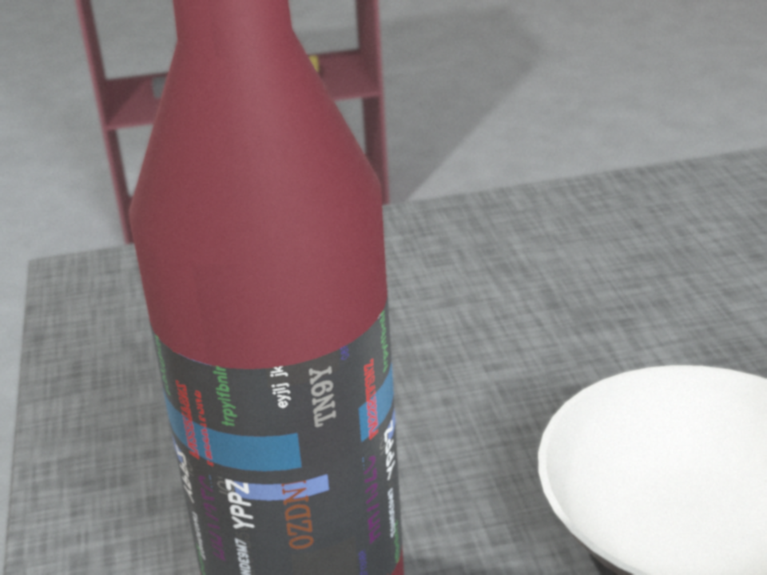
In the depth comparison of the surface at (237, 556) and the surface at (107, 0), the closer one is the surface at (237, 556).
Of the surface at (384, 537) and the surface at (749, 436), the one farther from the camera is the surface at (749, 436).
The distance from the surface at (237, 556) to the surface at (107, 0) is 3.25 m.
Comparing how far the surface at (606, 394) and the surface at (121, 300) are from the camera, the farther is the surface at (121, 300).
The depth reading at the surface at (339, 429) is 0.35 m.
